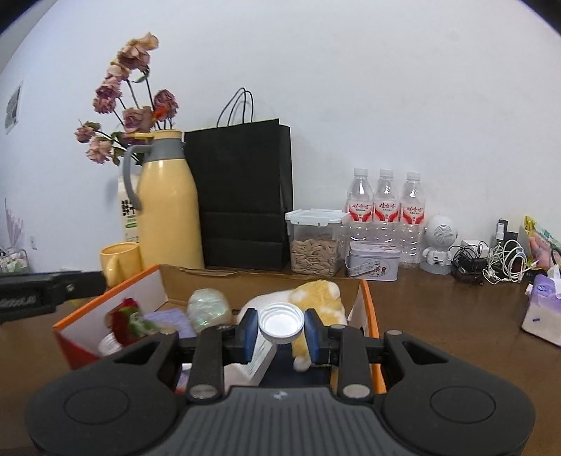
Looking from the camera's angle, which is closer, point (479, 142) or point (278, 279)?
point (278, 279)

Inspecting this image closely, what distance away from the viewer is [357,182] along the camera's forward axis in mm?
566

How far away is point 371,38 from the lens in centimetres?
45.3

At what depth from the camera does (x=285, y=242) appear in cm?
56.4

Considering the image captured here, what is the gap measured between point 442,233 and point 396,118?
0.944 feet

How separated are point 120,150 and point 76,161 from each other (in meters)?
0.525

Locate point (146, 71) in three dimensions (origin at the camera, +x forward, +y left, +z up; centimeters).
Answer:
(37.5, 27.1, 36.5)

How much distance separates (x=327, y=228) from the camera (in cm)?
49.8

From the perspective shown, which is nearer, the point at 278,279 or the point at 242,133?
the point at 278,279

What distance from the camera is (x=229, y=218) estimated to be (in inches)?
22.41

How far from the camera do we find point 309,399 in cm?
5.4

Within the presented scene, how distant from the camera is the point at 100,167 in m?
0.759

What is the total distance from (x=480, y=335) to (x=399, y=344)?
342 millimetres

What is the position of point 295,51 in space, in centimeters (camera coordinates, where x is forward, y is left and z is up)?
(51.2, -3.6, 51.1)

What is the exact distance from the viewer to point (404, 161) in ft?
1.770

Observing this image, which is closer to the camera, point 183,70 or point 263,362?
point 263,362

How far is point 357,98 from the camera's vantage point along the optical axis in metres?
0.521

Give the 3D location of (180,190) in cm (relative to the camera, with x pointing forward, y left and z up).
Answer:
(46.4, 19.4, 12.1)

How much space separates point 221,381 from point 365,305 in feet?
0.793

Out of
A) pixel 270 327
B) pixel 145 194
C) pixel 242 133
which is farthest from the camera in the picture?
pixel 242 133

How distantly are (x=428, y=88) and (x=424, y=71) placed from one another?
5.0 cm

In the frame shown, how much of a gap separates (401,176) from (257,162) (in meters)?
0.336

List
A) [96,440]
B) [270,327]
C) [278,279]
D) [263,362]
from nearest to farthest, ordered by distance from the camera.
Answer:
[96,440], [270,327], [263,362], [278,279]
